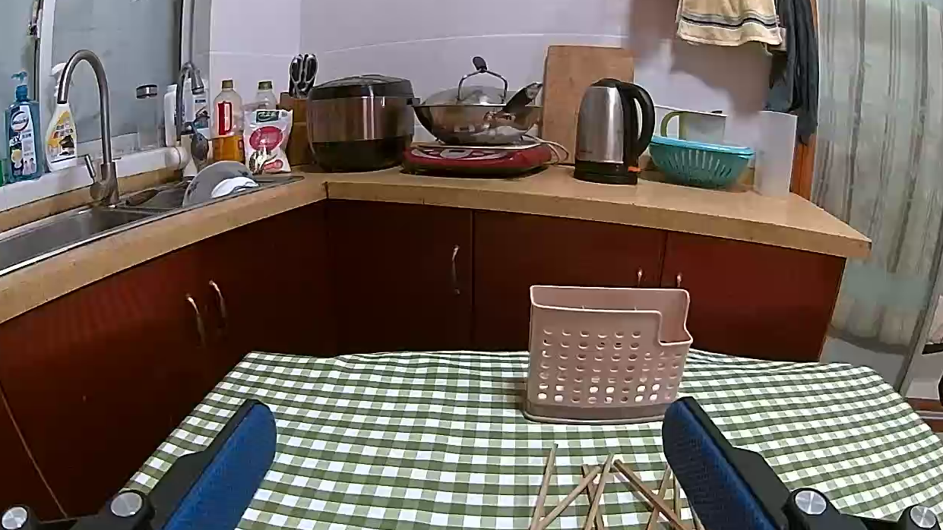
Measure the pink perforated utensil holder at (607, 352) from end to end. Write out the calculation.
Physical span ≈ 15.7 cm
Edge pixels: (607, 422), (610, 287)
Span in the image = √((610 − 607)² + (422 − 287)²) = 135 px
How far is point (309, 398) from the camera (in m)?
0.55
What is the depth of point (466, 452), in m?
0.47
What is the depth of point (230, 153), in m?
1.14
